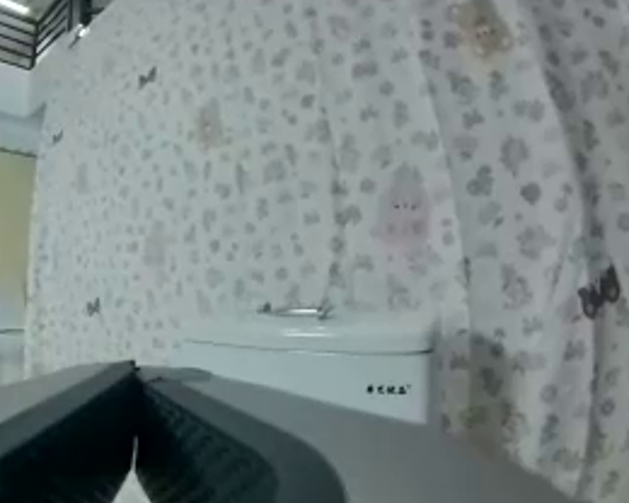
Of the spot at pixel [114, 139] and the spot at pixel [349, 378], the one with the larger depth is the spot at pixel [114, 139].
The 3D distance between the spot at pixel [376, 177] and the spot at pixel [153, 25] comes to 792 millimetres.
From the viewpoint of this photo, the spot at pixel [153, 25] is 884 millimetres away.
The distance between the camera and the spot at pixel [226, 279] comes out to 790 millimetres.
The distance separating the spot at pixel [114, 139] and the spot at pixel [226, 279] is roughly 590 millimetres.
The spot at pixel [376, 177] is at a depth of 682 millimetres.
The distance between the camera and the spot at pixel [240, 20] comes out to 771 millimetres.
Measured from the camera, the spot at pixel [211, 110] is 804 millimetres away.
